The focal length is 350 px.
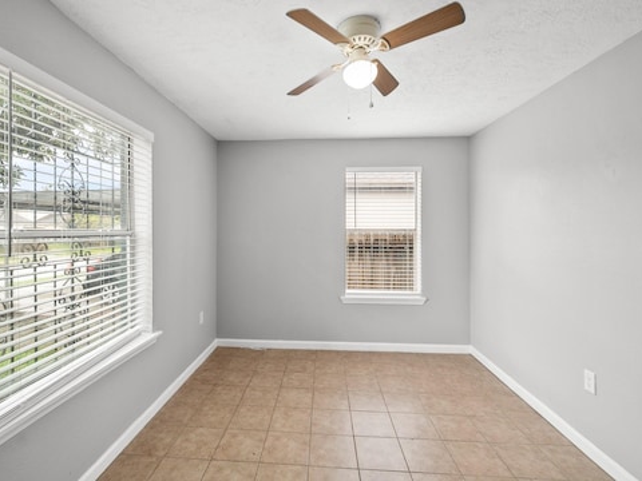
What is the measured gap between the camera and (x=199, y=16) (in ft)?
5.53

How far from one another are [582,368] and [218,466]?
236 cm

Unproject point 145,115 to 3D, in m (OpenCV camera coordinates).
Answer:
(-1.24, -0.88, 2.39)

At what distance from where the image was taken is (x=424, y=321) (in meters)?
3.97

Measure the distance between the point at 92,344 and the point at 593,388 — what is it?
9.86 feet

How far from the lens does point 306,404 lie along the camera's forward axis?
2779 millimetres

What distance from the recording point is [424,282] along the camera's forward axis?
3.97 m

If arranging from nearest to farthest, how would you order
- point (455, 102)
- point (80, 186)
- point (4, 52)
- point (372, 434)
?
point (4, 52)
point (80, 186)
point (372, 434)
point (455, 102)

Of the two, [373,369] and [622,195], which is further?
[373,369]

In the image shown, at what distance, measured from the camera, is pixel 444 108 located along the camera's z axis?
9.98ft

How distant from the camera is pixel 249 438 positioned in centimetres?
230

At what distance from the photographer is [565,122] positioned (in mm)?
2465

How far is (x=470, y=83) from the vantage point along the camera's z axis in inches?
99.9

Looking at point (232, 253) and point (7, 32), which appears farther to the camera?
point (232, 253)

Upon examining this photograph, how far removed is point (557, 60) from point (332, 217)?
2.36 m

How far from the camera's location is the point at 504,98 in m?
2.83

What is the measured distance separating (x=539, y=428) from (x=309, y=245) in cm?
256

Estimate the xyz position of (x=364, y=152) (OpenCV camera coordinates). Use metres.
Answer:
(0.48, -0.99, 3.96)

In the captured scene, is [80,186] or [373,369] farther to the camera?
[373,369]

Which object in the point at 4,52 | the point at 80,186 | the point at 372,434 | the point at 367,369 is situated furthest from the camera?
the point at 367,369

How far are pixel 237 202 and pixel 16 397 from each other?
2.84 meters

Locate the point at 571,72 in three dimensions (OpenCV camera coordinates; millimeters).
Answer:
(1647, -1108, 2380)

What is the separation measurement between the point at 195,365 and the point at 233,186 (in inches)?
77.7
